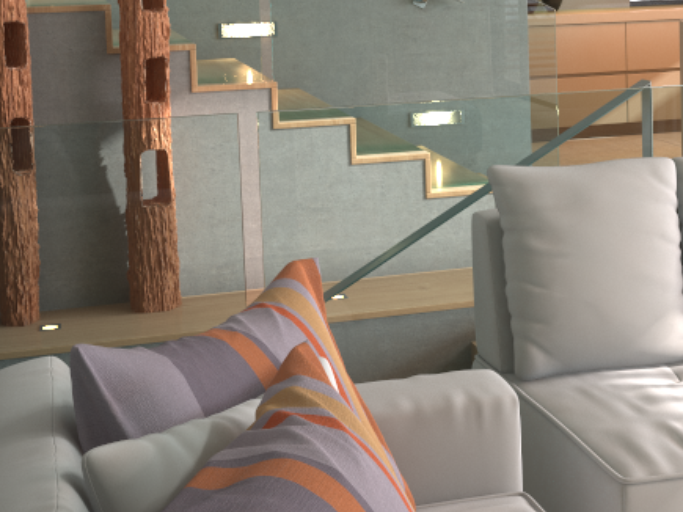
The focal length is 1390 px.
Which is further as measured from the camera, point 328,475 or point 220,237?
point 220,237

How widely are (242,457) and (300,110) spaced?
217 centimetres

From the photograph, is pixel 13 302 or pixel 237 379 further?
pixel 13 302

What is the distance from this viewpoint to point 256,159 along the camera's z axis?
584 centimetres

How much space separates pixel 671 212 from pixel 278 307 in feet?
4.31

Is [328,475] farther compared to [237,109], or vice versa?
[237,109]

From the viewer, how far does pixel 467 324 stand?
3.99m

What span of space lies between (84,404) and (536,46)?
14.4 feet

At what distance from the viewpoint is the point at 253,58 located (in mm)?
5841

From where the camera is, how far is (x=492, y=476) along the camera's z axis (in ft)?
8.64

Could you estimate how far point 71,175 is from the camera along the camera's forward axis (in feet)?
12.1

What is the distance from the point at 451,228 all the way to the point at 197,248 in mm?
702

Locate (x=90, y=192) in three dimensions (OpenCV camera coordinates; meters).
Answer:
(-0.64, -0.17, 3.71)

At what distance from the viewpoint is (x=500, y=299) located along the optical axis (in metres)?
3.38

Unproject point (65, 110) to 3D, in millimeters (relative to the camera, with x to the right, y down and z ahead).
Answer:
(-1087, -582, 5652)

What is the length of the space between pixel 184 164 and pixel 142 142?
0.12 meters

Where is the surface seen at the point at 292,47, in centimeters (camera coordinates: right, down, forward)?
(-21, -87, 586)

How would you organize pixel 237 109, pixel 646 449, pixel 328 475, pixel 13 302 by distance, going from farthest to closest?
pixel 237 109, pixel 13 302, pixel 646 449, pixel 328 475

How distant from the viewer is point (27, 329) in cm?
375

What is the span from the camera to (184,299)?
12.5 ft

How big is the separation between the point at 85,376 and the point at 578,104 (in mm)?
2268

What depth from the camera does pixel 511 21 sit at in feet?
19.8

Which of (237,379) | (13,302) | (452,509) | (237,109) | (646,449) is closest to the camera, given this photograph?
(237,379)
